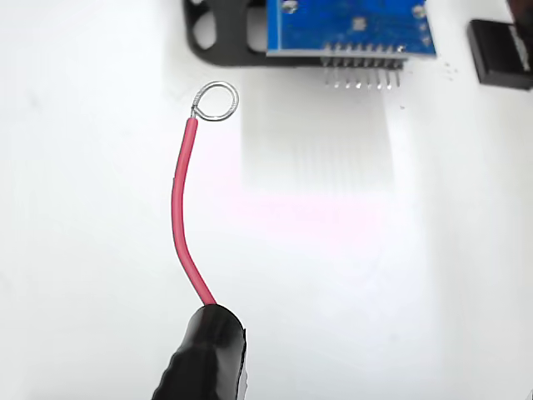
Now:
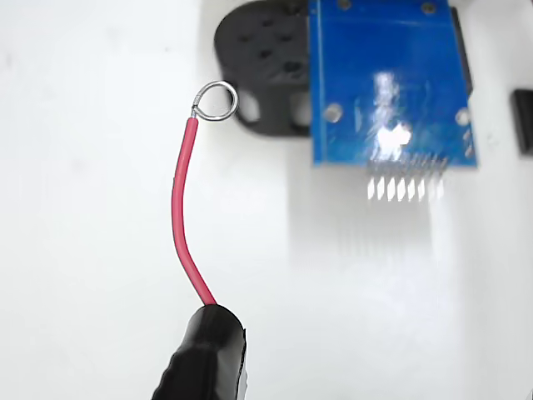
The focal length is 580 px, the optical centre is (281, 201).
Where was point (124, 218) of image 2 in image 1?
[77, 146]
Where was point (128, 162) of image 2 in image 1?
[84, 96]
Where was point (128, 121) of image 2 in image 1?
[85, 60]
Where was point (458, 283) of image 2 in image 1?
[429, 196]
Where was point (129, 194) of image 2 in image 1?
[83, 124]
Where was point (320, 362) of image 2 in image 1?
[284, 280]
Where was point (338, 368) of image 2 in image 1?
[305, 286]
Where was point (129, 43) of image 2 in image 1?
out of view
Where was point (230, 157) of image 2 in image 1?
[185, 84]
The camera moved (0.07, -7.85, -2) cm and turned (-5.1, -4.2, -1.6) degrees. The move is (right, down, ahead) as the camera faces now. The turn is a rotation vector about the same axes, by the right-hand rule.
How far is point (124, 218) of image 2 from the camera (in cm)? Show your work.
In image 1: (77, 146)
Lens distortion: too large to triangulate
Depth ≈ 35.9 cm
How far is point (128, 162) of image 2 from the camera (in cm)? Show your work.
In image 1: (84, 96)
Lens distortion: too large to triangulate
Depth ≈ 37.3 cm
